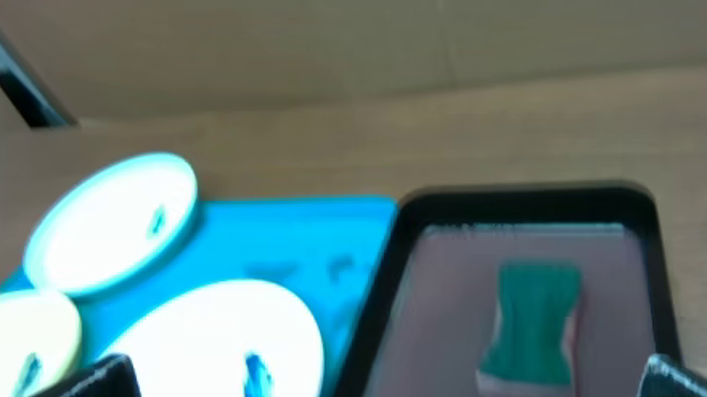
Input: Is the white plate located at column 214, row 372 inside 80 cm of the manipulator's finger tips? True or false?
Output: true
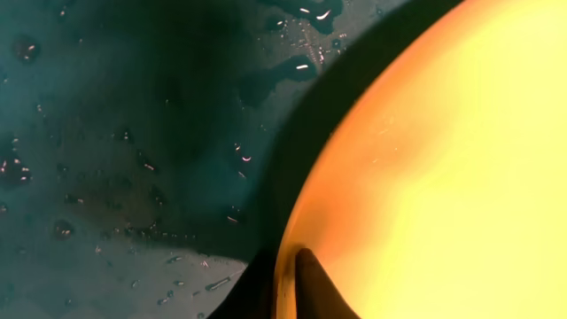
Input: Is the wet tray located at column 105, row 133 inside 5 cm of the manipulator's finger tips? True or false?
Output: false
